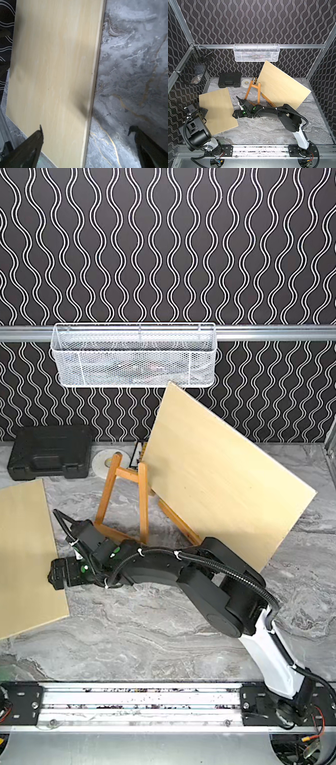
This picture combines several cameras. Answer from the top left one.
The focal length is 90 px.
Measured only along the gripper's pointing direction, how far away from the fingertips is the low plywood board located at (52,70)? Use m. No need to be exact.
0.10 metres
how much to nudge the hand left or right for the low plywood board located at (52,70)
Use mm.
69 millimetres to the left
